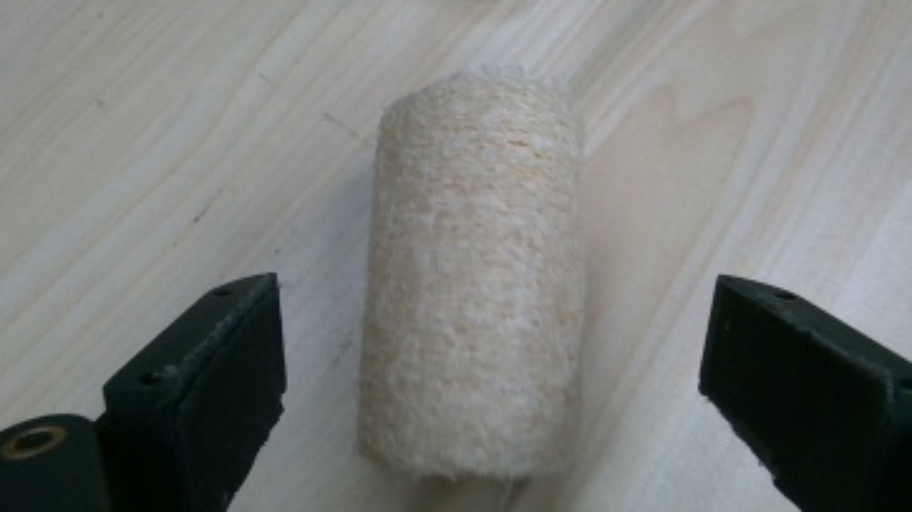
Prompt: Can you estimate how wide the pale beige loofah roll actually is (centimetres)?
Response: roughly 4.5 cm

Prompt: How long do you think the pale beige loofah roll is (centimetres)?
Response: roughly 7.9 cm

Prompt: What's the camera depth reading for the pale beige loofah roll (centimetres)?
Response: roughly 10.1 cm

